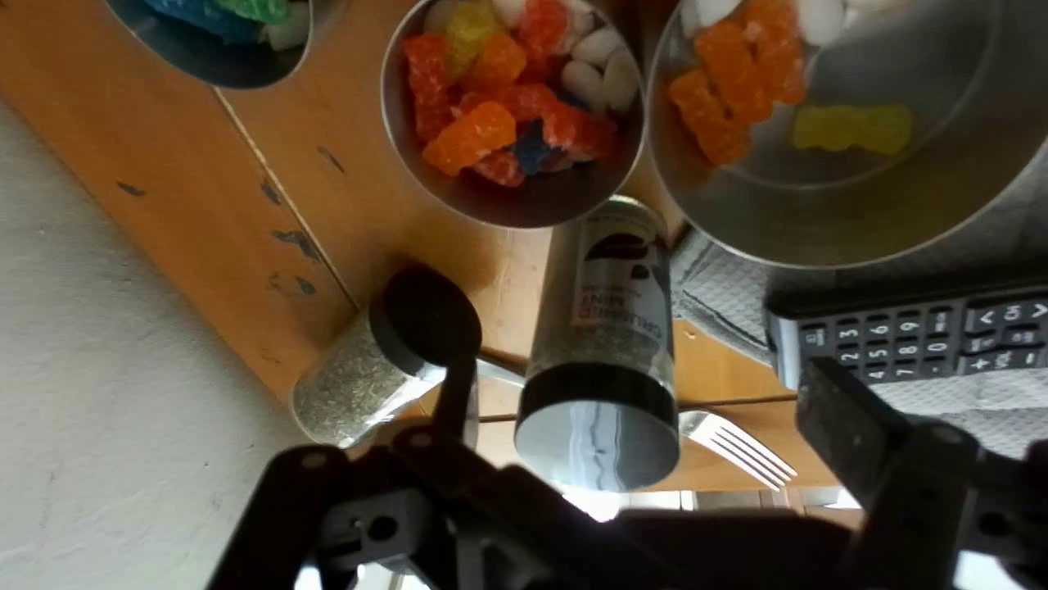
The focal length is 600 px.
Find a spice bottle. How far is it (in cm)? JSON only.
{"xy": [598, 441], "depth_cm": 15.4}
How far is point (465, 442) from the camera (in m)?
0.125
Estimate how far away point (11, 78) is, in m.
0.205
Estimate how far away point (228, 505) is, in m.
0.328
